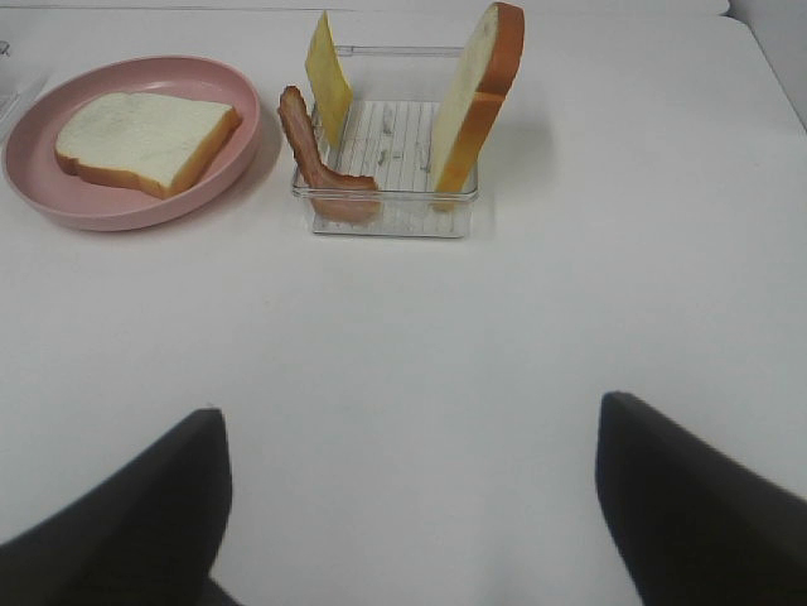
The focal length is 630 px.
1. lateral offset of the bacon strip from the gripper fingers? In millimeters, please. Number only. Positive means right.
-31
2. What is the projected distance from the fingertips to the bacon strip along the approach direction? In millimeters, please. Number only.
341
